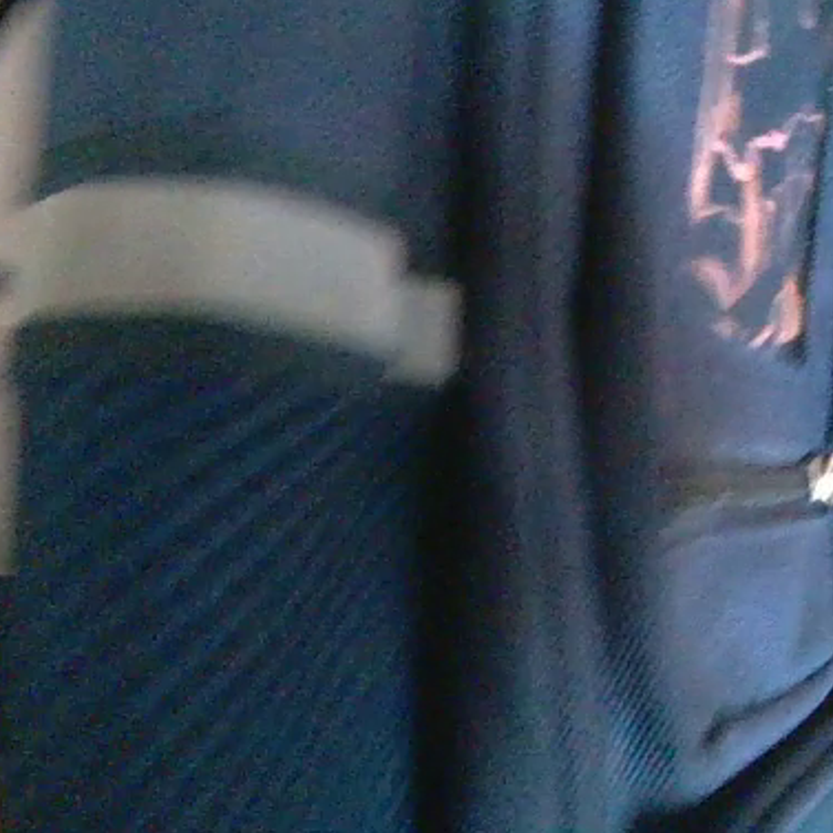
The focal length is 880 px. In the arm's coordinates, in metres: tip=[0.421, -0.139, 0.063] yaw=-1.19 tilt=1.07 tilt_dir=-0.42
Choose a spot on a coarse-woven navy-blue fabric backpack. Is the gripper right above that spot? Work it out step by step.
Coarse-woven navy-blue fabric backpack: pixel (502, 348)
Going straight down, the gripper lands at: (466, 676)
Gap right in the picture ≈ 0.011 m
Gap up in the picture ≈ 0.040 m
Picture right, in the arm's axes = (cos(yaw), sin(yaw)) = (cos(-1.19), sin(-1.19)) = (0.372, -0.928)
Picture up, in the arm's axes = (-sin(yaw), cos(yaw)) = (0.928, 0.372)
Move = gap right × picture right + gap up × picture up = 0.011 × (0.372, -0.928) + 0.040 × (0.928, 0.372) = (0.041, 0.005) m
New position = tip + move = (0.421, -0.139) + (0.041, 0.005) = (0.462, -0.134) m
Distance to move = √(0.041² + 0.005²) = 0.041 m
Lined up (within 0.02 m)? 0.041 ≥ 0.02, so no
